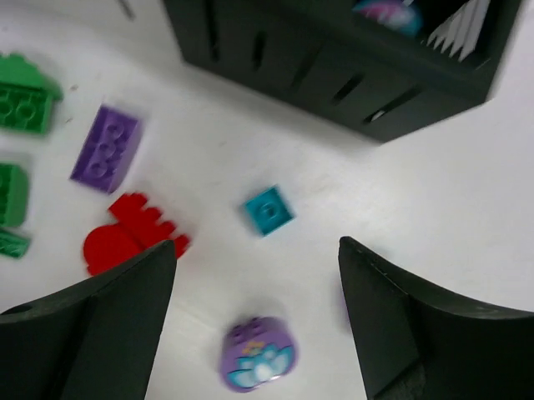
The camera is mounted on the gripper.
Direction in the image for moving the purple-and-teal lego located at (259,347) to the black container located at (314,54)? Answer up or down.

up

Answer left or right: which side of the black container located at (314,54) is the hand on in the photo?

left

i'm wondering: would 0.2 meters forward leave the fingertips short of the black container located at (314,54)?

no

